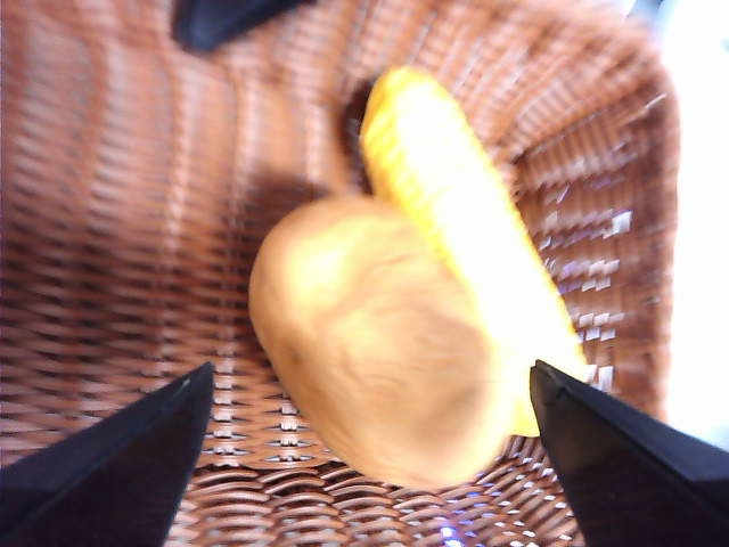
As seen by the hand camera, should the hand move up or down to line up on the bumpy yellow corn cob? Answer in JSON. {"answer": "up"}
